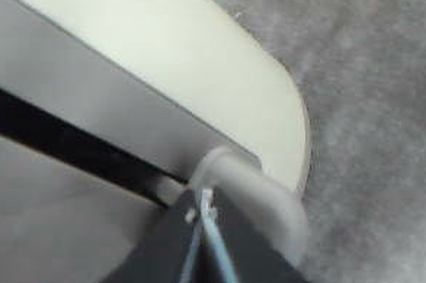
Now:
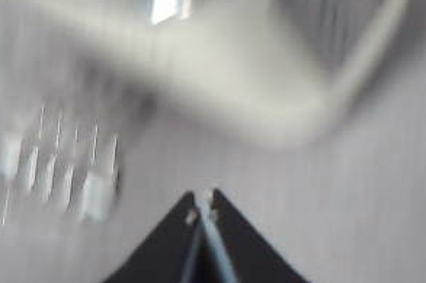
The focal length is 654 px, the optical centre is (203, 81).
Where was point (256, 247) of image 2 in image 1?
on the gripper
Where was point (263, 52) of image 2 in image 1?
out of view
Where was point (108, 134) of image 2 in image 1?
out of view
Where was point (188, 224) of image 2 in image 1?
on the gripper
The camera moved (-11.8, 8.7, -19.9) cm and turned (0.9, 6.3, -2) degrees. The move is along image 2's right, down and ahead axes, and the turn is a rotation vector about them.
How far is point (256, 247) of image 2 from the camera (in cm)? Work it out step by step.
Same point in image 1: it moves with the camera, so can't triangulate
Depth by eye ≈ 10.4 cm
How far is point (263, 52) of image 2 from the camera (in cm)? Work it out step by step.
Same point in image 1: out of view, so can't triangulate
Depth by eye ≈ 29.9 cm
